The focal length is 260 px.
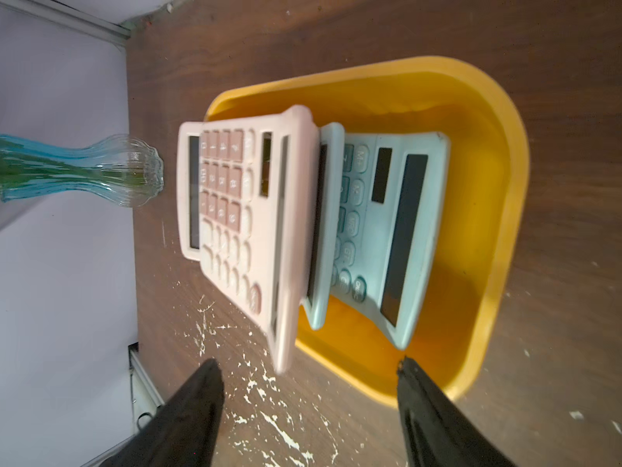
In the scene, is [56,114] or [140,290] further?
[140,290]

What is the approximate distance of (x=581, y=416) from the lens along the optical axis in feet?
0.467

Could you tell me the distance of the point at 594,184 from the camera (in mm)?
129

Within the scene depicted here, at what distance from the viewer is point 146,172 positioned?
430mm

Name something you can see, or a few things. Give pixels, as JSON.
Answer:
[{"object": "storage box", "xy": [497, 162]}]

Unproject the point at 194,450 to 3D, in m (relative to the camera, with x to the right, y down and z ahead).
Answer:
(-0.036, 0.063, 0.082)

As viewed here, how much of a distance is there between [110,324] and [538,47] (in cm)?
89.0

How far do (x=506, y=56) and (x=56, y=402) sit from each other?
101.3cm

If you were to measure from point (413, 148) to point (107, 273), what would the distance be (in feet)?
2.469

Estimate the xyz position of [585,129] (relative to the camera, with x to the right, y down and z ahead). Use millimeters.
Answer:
(132, -47, 128)

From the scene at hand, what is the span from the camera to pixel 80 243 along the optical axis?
0.575m

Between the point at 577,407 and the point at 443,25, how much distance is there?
213 mm

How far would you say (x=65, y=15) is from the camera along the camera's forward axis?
1.465ft

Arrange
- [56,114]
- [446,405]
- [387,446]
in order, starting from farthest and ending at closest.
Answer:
[56,114], [387,446], [446,405]

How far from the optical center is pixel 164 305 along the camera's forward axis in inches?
20.96

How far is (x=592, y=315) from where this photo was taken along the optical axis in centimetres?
13.5

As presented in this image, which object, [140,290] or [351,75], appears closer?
[351,75]

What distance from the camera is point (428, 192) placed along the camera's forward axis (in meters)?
0.133
